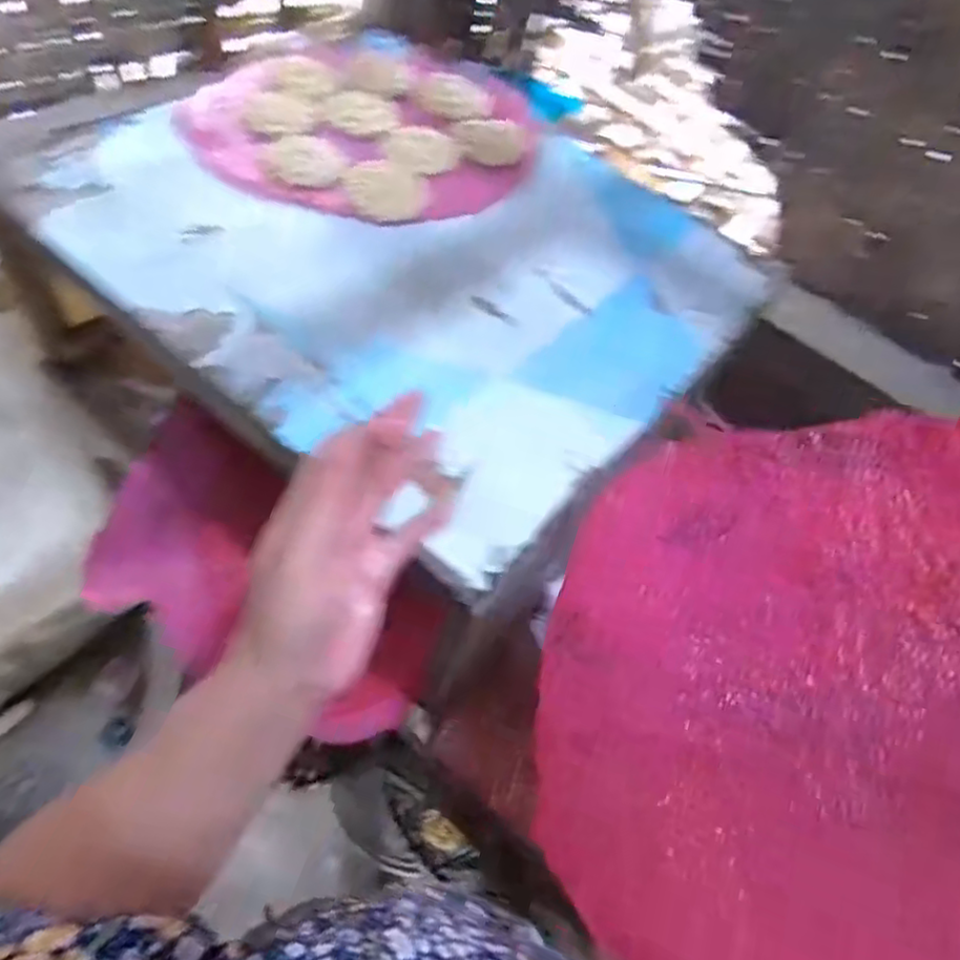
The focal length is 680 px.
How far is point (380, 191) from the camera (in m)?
0.662
